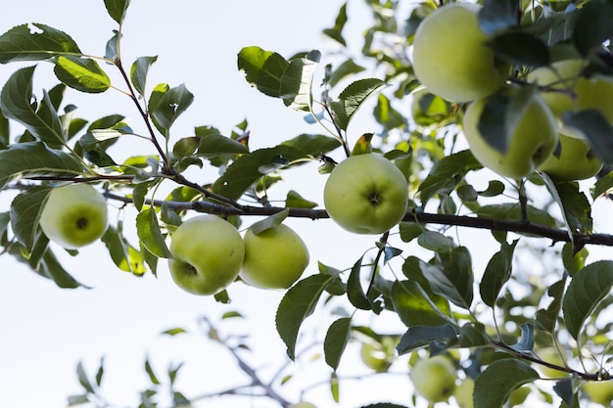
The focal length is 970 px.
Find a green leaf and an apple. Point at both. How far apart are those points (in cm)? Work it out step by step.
Green leaf: pixel (252, 169), depth ≈ 93.1 cm
Apple: pixel (521, 138), depth ≈ 68.8 cm
Gap across the image ≈ 20.5 cm
Depth gap = 93.1 - 68.8 = 24.3 cm
Distance = sqrt(gap across the image^2 + depth gap^2) = sqrt(20.5^2 + 24.3^2) = 31.8 cm
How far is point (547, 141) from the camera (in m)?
0.695
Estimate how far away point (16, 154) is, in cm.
88.9
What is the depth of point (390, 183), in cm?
85.5
